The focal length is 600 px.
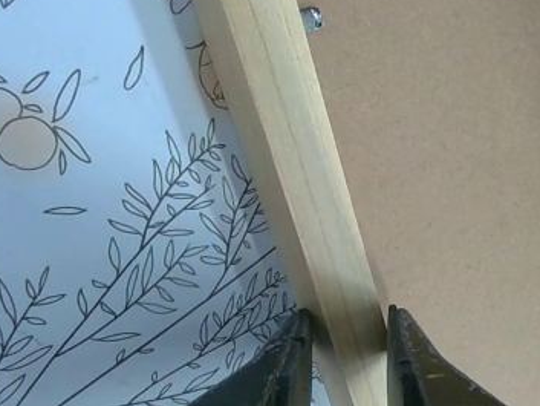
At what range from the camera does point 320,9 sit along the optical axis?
0.426 ft

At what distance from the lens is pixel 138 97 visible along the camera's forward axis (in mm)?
125

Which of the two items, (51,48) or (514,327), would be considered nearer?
(51,48)

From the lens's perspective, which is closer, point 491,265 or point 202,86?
point 202,86

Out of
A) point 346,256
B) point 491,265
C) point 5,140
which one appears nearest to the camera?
point 5,140

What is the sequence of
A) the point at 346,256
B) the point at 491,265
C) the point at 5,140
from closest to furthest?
the point at 5,140
the point at 346,256
the point at 491,265

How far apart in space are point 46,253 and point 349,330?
0.068 meters

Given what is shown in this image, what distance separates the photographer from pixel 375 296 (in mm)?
144

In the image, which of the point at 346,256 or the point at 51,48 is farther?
the point at 346,256

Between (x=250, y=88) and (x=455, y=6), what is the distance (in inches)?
2.31

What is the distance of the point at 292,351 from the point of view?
4.38 inches

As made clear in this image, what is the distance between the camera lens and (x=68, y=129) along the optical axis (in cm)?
12.0

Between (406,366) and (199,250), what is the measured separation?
55 mm

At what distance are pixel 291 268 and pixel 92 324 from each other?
0.145 feet

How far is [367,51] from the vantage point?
0.136 metres

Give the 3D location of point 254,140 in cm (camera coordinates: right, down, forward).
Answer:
(-0.3, -1.3, 12.8)

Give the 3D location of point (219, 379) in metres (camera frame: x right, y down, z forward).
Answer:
(-0.012, 0.042, 0.143)

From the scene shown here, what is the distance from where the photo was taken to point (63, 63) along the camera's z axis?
11.8cm

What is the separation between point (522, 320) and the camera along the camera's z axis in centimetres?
17.8

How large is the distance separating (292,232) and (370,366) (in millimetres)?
44

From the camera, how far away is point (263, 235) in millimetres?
142

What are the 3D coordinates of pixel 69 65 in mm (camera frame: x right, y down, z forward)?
(-36, -25, 119)
